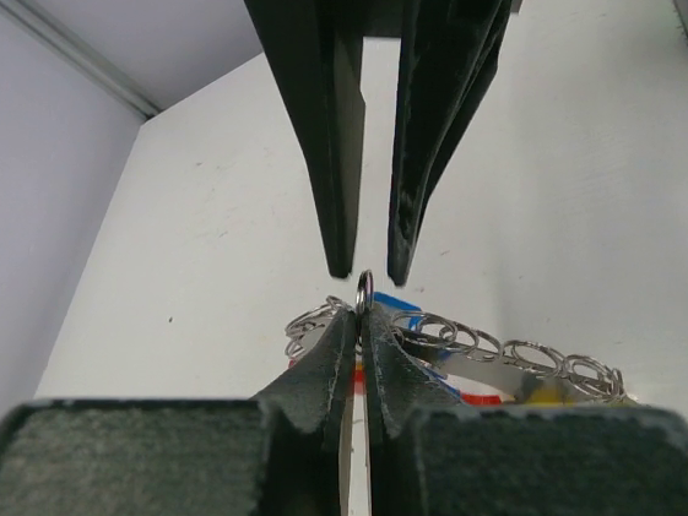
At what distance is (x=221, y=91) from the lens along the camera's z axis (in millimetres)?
669

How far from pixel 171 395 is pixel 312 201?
0.704ft

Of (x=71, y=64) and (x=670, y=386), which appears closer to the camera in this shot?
(x=670, y=386)

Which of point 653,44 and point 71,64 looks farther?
point 71,64

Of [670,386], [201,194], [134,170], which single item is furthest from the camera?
[134,170]

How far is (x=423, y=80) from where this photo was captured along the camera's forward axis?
4.10 inches

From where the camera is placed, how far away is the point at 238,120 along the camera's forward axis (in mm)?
599

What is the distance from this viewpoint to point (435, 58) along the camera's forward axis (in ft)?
0.330

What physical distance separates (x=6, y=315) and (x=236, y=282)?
354 millimetres

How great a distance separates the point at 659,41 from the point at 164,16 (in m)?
0.628

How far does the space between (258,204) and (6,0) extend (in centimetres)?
52.1

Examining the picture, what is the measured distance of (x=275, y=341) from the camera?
386 mm

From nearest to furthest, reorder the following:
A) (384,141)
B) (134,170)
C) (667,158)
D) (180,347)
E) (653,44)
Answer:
(667,158) → (653,44) → (384,141) → (180,347) → (134,170)

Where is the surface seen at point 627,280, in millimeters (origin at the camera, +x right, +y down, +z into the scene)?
(152, 12, 250)

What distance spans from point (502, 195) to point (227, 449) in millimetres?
317

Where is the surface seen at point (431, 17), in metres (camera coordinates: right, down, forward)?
(0.017, -0.048, 0.095)

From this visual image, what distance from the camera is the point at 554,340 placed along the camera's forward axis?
0.259 meters

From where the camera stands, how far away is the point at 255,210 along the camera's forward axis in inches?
19.17

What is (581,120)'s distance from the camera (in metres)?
0.311

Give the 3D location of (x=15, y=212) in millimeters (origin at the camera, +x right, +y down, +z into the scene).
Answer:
(-429, -59, 638)

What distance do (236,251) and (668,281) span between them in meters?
0.360

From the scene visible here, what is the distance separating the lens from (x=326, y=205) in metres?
0.129

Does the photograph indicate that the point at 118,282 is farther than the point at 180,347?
Yes
